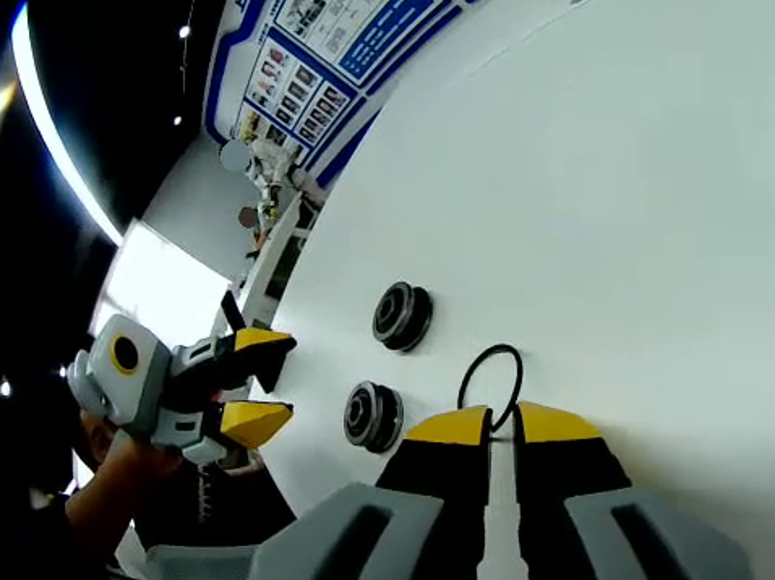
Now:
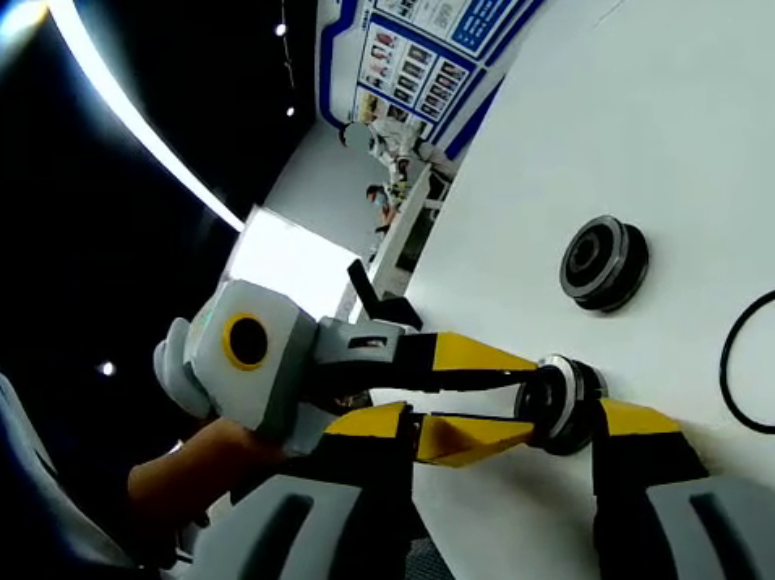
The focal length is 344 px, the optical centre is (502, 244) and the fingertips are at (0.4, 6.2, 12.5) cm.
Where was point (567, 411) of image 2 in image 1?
[373, 420]
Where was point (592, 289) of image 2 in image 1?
[389, 335]
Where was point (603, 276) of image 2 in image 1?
[395, 326]
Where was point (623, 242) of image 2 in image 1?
[410, 302]
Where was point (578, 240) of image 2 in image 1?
[383, 299]
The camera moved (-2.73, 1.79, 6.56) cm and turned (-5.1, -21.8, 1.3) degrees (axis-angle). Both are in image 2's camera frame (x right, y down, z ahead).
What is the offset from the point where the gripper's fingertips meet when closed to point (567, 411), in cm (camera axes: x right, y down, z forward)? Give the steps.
Same point in image 1: (373, 420)
Lens distortion: too large to triangulate
Estimated depth ≈ 11.7 cm
Right of the camera ≈ 2.4 cm
Down from the camera ≈ 6.3 cm
Offset = (right, down, depth) - fingertips = (2.4, 6.3, 11.7) - (0.4, 6.2, 12.5) = (2.0, 0.1, -0.8) cm
Is that point where the fingertips would close? maybe
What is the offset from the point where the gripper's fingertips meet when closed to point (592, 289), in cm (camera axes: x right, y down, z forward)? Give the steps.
Same point in image 1: (389, 335)
Lens distortion: too large to triangulate
Estimated depth ≈ 13.9 cm
Right of the camera = (x - centre x) · depth / focal length = (592 - 502) · 13.9 / 344 = 3.6 cm
Down from the camera = (y - centre y) · depth / focal length = (289 - 244) · 13.9 / 344 = 1.8 cm
Offset = (right, down, depth) - fingertips = (3.6, 1.8, 13.9) - (0.4, 6.2, 12.5) = (3.2, -4.4, 1.4) cm
Is that point where the fingertips would close? no
